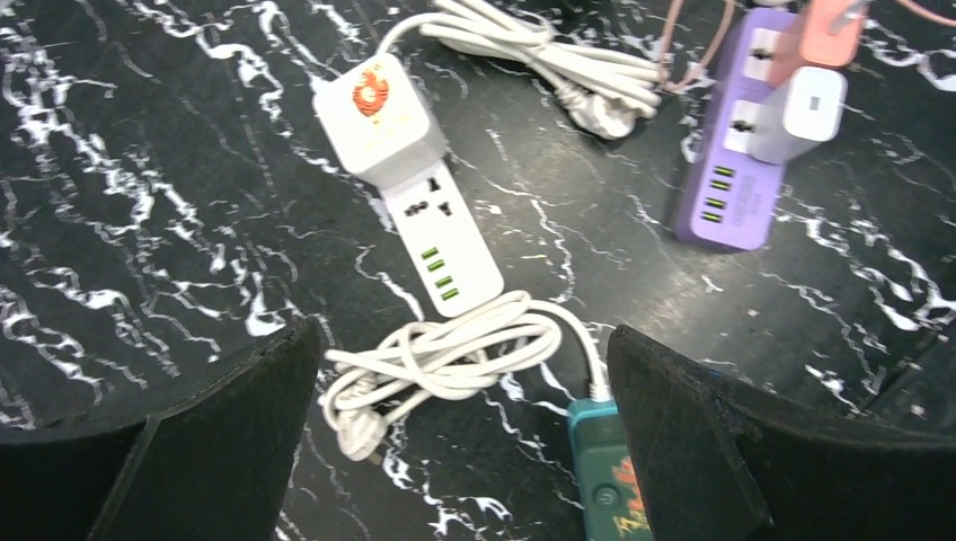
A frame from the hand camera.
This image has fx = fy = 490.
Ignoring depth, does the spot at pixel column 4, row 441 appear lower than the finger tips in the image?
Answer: yes
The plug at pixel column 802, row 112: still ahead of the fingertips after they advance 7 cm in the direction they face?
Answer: yes
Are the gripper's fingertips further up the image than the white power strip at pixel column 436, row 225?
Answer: no
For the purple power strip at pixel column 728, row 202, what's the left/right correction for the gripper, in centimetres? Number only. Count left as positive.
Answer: -17.2
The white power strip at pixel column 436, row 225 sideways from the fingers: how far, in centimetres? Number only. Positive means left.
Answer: 2.0
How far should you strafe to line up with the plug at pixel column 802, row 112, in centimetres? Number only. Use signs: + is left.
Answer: -19.0
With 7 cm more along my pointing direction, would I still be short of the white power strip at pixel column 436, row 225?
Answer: yes
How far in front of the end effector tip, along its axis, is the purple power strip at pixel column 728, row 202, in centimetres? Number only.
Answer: 15.7
